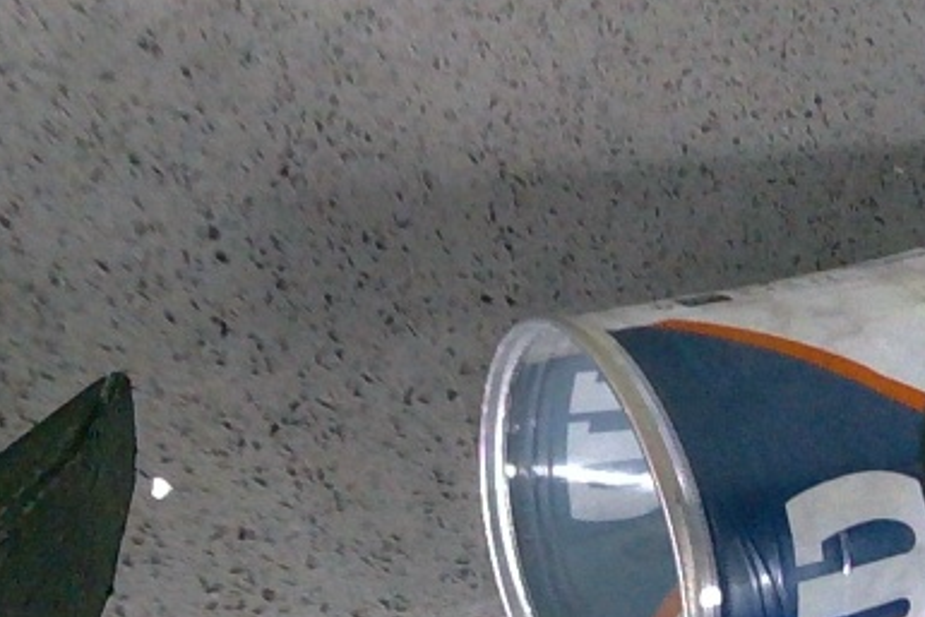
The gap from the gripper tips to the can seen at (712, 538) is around 52 millimeters.
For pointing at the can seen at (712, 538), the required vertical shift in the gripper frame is down.
